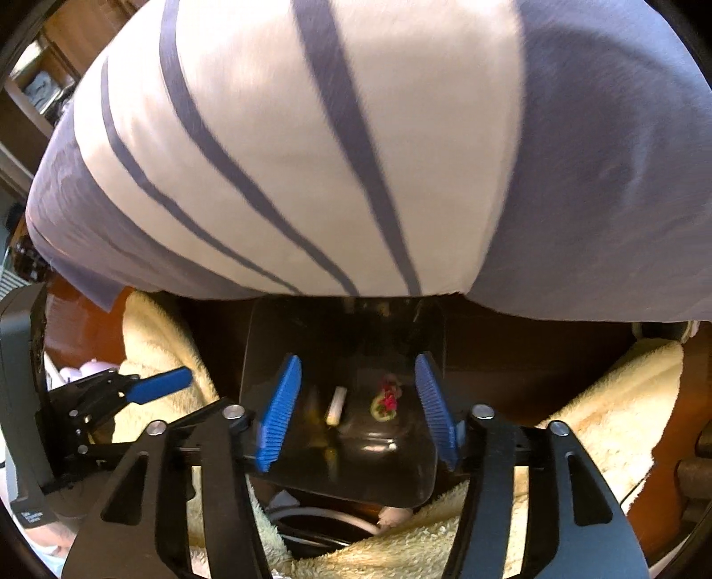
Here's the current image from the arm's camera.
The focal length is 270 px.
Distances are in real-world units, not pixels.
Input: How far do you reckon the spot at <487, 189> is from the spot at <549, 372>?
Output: Estimated: 36.5cm.
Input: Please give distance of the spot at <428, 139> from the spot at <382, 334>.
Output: They're about 19.6cm apart.
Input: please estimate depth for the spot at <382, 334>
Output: About 24.5cm.
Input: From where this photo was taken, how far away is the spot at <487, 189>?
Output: 7.8cm, roughly.
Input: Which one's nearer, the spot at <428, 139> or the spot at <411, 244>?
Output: The spot at <428, 139> is the nearer one.
